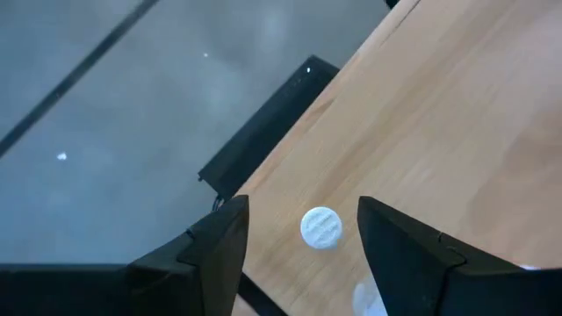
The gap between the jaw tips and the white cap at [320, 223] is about 2cm.
